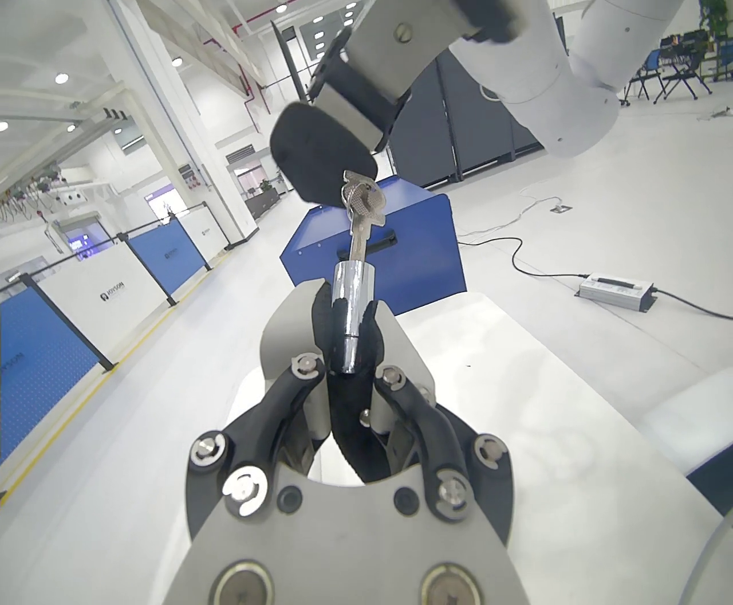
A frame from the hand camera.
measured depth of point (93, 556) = 39.8 inches
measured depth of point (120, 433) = 68.7 inches
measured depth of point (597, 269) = 55.8 inches
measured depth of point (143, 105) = 162.4 inches
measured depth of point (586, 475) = 10.5 inches
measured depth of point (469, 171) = 154.5 inches
